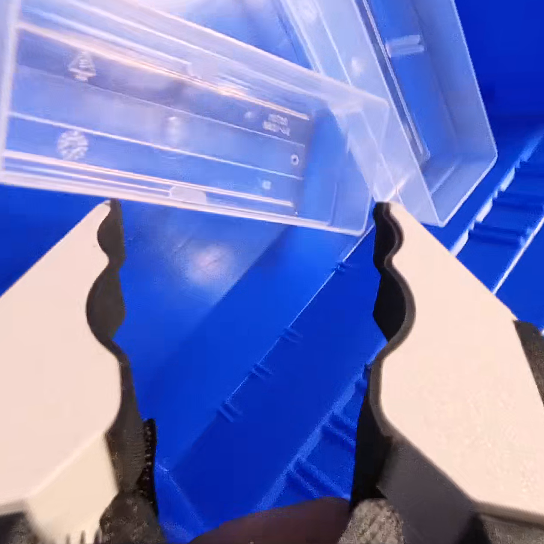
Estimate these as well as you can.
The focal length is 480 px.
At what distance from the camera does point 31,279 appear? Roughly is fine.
4 inches
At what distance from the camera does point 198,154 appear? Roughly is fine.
6 inches
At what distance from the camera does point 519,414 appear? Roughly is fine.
3 inches
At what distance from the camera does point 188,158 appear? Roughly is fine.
6 inches
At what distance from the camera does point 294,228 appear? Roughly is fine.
9 inches
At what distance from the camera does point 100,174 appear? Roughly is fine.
6 inches
